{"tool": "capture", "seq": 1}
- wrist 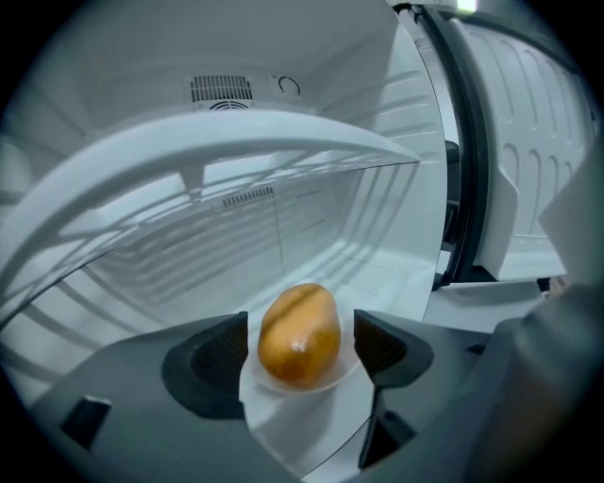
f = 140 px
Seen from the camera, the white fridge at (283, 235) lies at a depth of 23.1cm.
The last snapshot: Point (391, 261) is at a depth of 22.7cm.
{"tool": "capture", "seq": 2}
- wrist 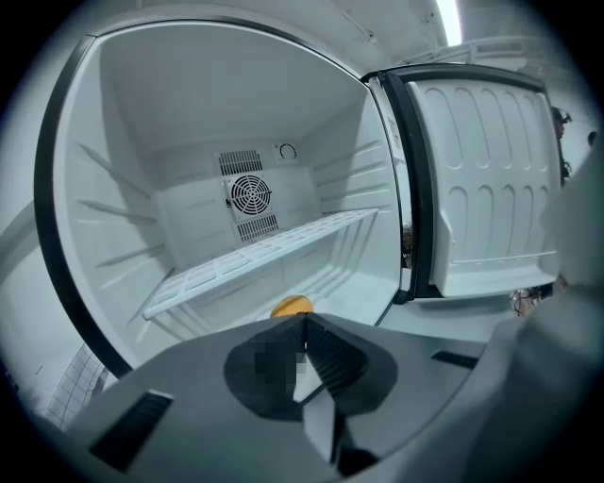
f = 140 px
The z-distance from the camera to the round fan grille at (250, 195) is 27.2cm.
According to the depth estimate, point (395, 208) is 23.5cm from the camera.
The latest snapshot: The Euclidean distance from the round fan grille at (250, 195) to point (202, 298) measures 22.3cm.
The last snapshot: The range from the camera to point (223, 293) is 25.4cm.
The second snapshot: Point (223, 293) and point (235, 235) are 12.0cm apart.
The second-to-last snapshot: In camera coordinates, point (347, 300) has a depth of 17.1cm.
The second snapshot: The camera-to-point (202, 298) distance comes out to 22.8cm.
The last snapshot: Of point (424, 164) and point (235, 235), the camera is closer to point (424, 164).
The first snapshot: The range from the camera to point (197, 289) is 15.5cm.
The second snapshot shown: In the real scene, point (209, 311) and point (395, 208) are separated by 41.0cm, point to point.
